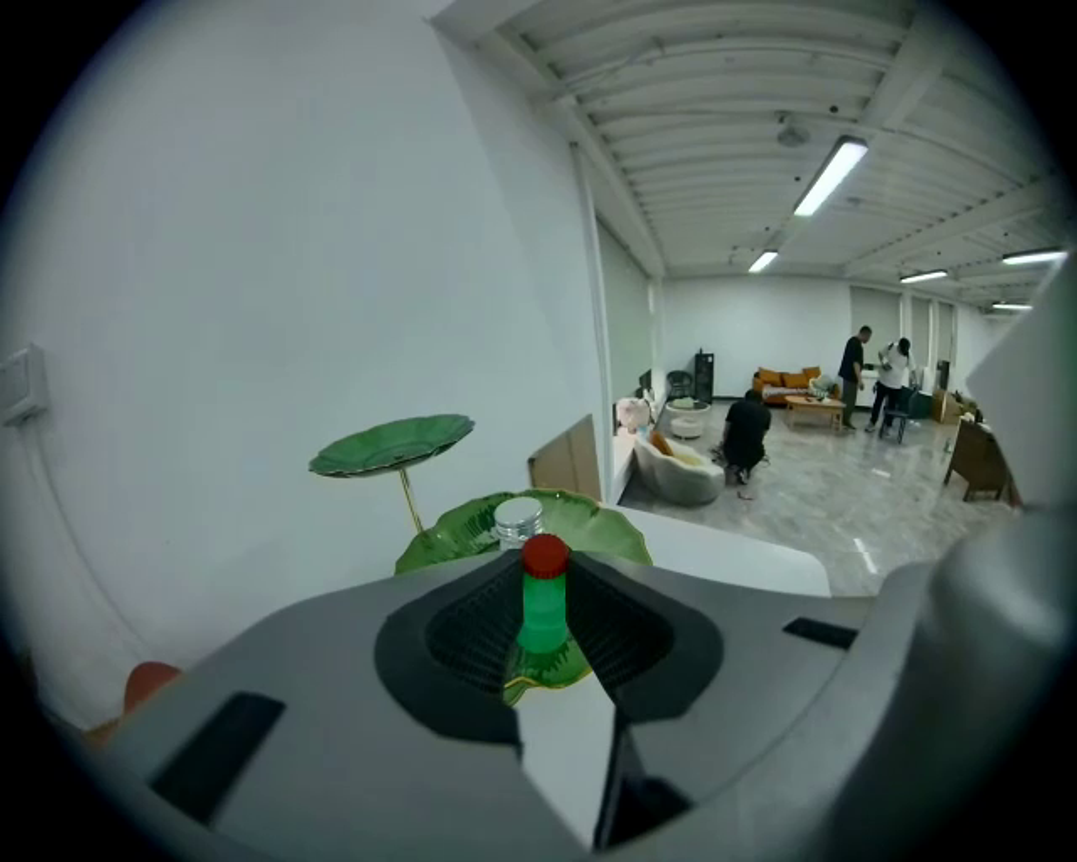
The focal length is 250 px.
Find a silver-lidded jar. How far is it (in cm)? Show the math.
Pixel: (517, 519)
Edge pixels: (493, 526), (543, 521)
Size in pixels = sqrt((543 - 493)**2 + (526 - 521)**2) = 50 px
Real size ~ 3.3 cm
Distance from the camera = focal length * real size / size in pixels = 250 * 3.3 / 50 = 16.5 cm
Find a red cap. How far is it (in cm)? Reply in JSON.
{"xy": [544, 554], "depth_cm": 10.3}
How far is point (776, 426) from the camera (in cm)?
322.1
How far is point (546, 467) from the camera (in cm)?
100.7
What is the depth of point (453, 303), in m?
0.59
